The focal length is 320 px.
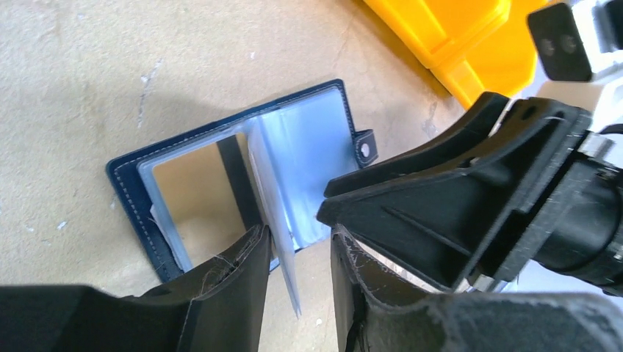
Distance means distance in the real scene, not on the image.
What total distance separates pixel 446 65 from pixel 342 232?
216 millimetres

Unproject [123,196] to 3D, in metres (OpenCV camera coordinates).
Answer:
(-0.090, 0.008, 0.146)

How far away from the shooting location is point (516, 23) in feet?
1.095

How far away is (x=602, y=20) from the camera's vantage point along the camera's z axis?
0.138 m

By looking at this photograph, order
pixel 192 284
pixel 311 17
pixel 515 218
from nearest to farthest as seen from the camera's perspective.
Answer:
pixel 192 284, pixel 515 218, pixel 311 17

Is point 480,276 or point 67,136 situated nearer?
point 67,136

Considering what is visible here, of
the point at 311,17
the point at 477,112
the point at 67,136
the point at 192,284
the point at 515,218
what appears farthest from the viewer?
the point at 311,17

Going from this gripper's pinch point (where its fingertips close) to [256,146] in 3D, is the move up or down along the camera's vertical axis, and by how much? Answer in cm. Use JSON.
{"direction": "up", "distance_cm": 4.5}

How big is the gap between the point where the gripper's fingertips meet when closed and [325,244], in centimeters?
10.5

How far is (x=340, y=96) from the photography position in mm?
231

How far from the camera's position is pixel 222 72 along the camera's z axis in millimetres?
175

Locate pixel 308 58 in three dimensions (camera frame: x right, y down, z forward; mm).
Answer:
(-5, -83, 217)

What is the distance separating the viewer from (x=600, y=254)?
0.503 ft

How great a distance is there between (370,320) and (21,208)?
0.145m

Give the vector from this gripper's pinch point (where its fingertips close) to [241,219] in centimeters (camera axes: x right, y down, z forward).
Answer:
(-3.8, 0.0, 4.4)

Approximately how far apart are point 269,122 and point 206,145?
0.041 meters

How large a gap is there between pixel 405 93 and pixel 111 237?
0.873 ft

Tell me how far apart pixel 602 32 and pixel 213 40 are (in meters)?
0.186

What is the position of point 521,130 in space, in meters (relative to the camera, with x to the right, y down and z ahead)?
(0.088, -0.021, 0.134)

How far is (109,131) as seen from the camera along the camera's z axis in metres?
0.141

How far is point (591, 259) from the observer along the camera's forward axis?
15.6 cm

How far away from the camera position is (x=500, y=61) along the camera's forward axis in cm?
34.0

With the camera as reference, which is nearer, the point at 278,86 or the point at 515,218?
the point at 515,218

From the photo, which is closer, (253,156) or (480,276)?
(480,276)

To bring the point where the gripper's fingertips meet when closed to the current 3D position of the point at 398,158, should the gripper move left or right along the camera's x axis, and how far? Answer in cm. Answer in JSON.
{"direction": "right", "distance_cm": 5.9}

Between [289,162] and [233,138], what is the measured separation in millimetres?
40

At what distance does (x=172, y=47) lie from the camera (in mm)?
156
